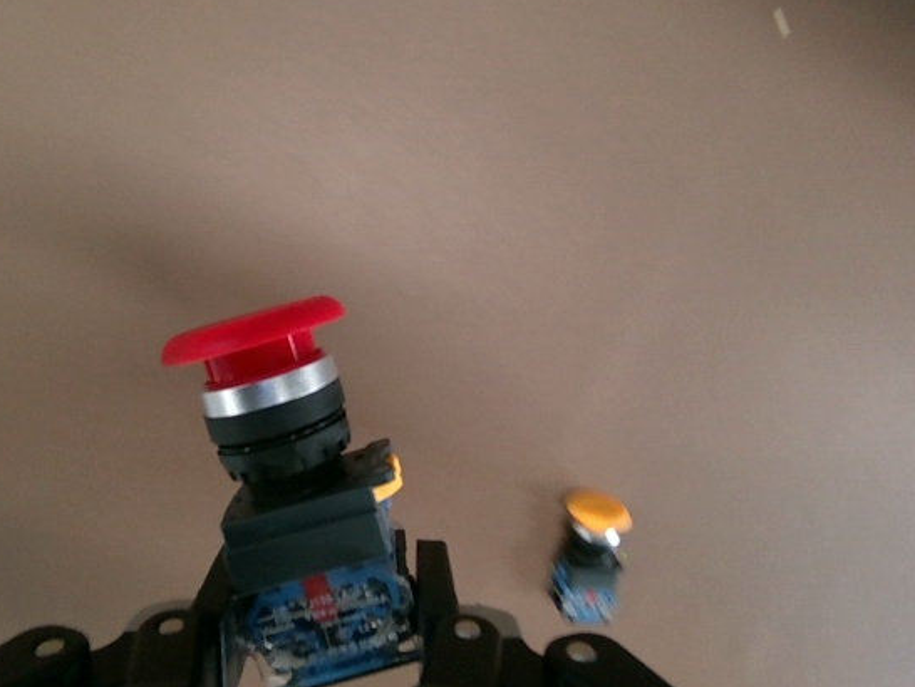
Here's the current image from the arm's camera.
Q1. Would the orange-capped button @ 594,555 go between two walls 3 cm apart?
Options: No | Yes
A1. No

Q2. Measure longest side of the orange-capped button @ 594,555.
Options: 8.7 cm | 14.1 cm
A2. 8.7 cm

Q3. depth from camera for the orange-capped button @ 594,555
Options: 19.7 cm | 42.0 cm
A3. 42.0 cm

